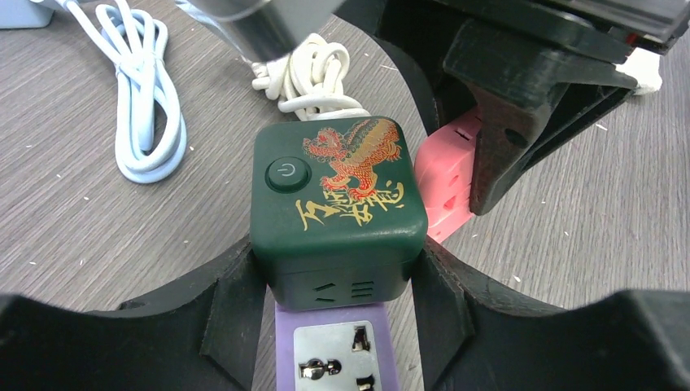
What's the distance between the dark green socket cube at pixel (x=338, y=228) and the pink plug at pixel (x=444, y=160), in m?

I get 0.051 m.

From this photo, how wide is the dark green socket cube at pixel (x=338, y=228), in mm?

I'd say 55 mm.

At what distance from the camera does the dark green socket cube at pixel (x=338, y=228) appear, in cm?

That's 10.7 cm.

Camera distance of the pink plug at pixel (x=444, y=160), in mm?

Depth: 131 mm.

